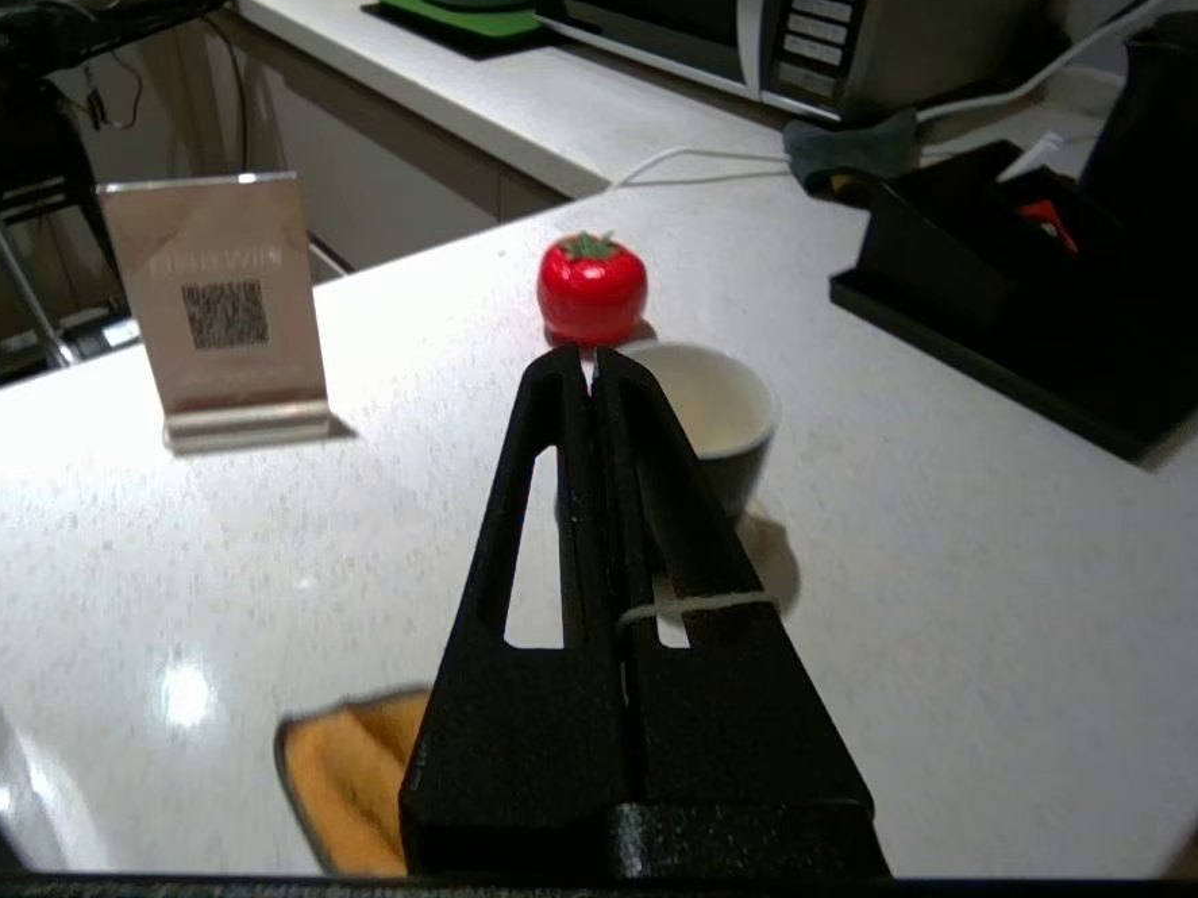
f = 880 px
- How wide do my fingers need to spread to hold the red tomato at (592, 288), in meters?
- 0.072 meters
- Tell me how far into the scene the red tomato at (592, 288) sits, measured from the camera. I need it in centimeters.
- 57.4 centimeters
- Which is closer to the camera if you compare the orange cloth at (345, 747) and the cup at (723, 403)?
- the orange cloth
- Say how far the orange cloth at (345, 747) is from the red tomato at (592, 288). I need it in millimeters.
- 331 millimeters
